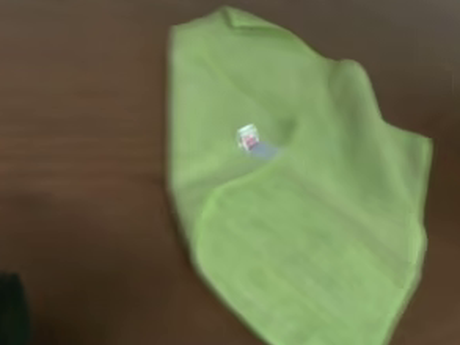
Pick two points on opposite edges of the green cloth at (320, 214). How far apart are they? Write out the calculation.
Actual size ≈ 21.6 cm
Endpoints: (170, 144), (421, 261)
Apparent size = sqrt((421 - 170)^2 + (261 - 144)^2) = 277 px
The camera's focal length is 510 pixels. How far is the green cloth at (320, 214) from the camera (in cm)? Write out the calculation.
Depth = focal length * actual size / apparent size = 510 * 21.6 / 277 = 39.8 cm
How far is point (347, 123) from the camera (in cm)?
48.1
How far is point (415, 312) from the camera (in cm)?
36.2
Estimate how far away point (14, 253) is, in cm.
28.3
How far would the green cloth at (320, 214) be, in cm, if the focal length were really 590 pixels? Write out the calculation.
Depth = focal length * actual size / apparent size = 590 * 21.6 / 277 = 46.0 cm
